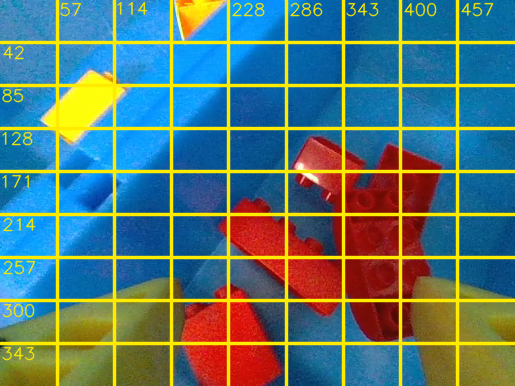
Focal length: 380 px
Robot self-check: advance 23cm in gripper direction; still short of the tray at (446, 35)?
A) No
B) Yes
A) No
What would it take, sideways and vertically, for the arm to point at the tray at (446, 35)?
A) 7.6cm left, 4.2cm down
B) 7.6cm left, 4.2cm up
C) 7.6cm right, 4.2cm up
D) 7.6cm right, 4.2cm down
C) 7.6cm right, 4.2cm up
